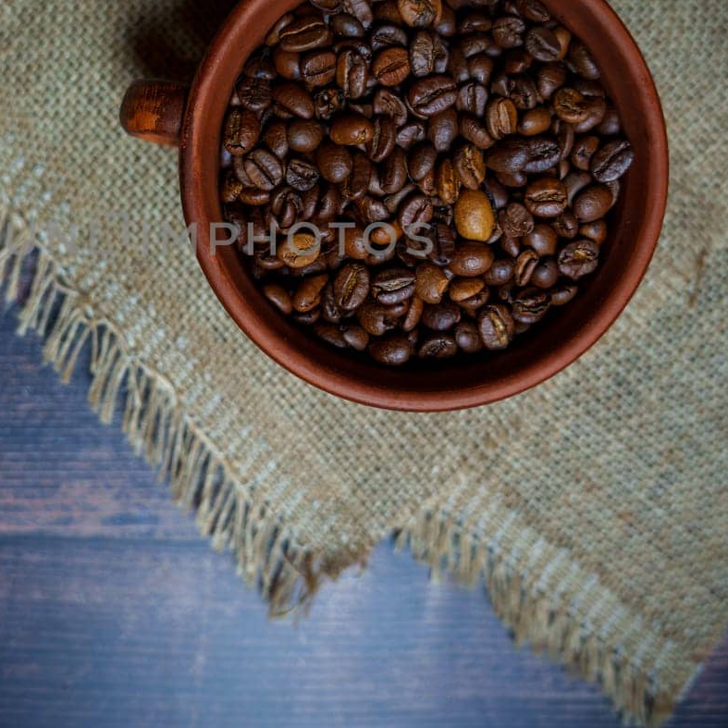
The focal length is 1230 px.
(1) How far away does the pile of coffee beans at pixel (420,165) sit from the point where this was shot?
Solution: The range from the camera to the pile of coffee beans at pixel (420,165) is 29.3 cm.
